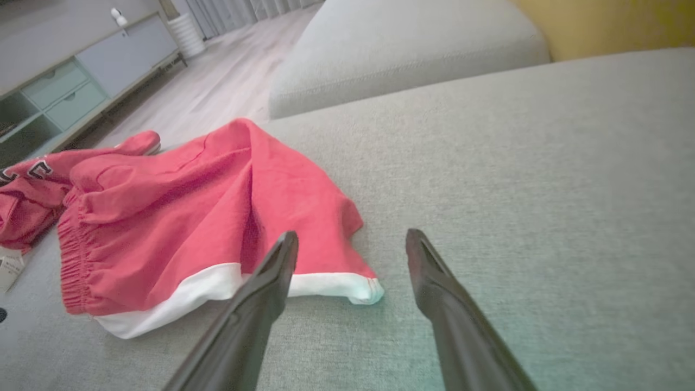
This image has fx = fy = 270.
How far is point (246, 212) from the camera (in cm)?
18.7
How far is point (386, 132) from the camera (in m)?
0.268
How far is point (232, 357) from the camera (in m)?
0.060
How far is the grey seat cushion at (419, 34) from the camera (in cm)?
55.3
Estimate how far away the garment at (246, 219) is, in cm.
19.5
